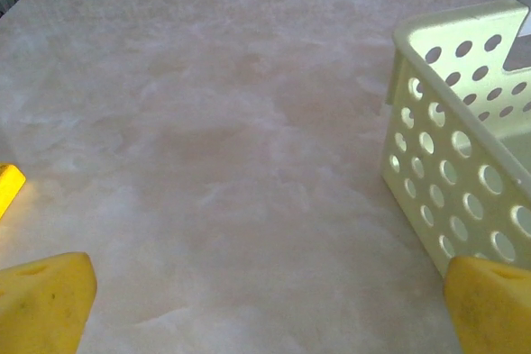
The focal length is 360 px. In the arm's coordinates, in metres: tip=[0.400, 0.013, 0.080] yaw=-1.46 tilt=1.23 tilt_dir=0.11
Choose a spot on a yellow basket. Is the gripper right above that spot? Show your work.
Yellow basket: at (432, 168)
Spot straight below the gripper: (268, 344)
Offset right in the picture ≈ 0.065 m
Offset up in the picture ≈ 0.049 m
Picture right, in the arm's axes = (cos(yaw), sin(yaw)) = (cos(-1.46), sin(-1.46)) = (0.111, -0.994)
Picture up, in the arm's axes = (-sin(yaw), cos(yaw)) = (0.994, 0.111)
Move = offset right × picture right + offset up × picture up = 0.065 × (0.111, -0.994) + 0.049 × (0.994, 0.111) = (0.056, -0.059) m
New position = tip + move = (0.400, 0.013) + (0.056, -0.059) = (0.456, -0.046) m
Length of the move = √(0.056² + (-0.059)²) = 0.081 m
Lined up (within 0.02 m)? 0.081 ≥ 0.02, so no
